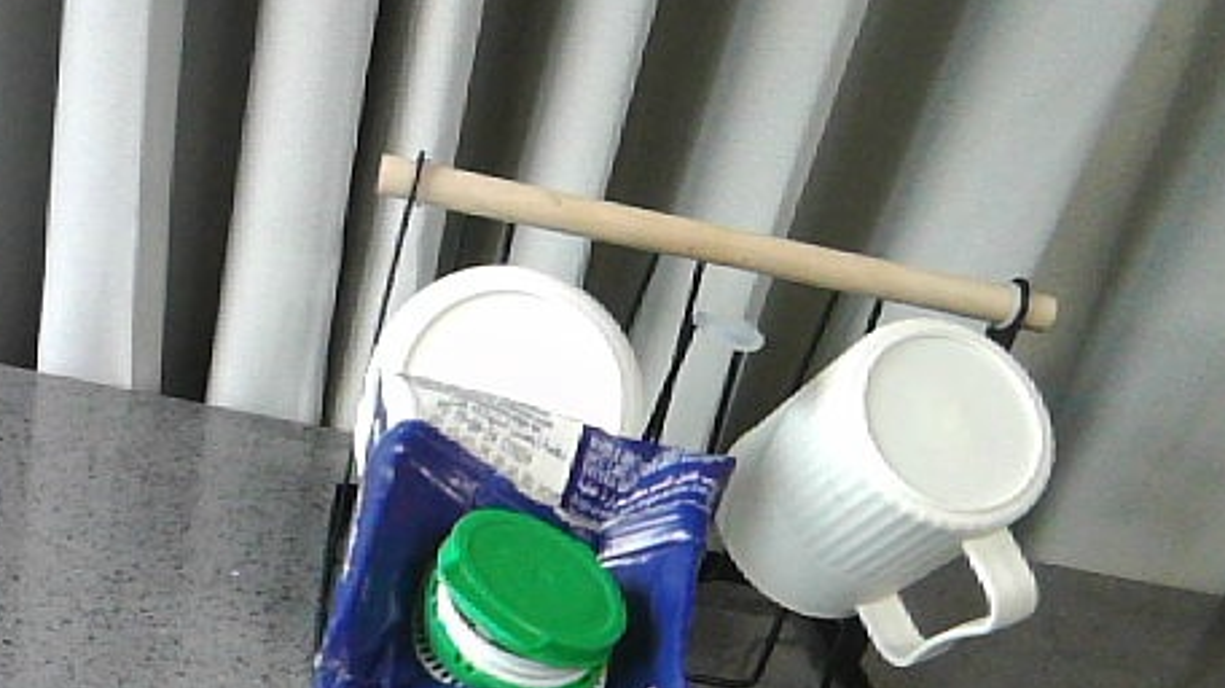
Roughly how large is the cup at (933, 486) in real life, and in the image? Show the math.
True size ≈ 11.3 cm
Edge pixels: (787, 606), (1041, 398)
Size in pixels = √((1041 − 787)² + (606 − 398)²) = 328 px
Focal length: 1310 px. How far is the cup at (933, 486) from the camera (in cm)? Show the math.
Distance = focal length × true size / size in pixels = 1310 × 11.3 / 328 = 45.1 cm
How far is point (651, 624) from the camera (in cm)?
20.4
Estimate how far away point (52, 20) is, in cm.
60.8
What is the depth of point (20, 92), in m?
0.614
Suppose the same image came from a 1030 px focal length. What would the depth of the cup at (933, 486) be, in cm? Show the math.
Distance = focal length × true size / size in pixels = 1030 × 11.3 / 328 = 35.5 cm
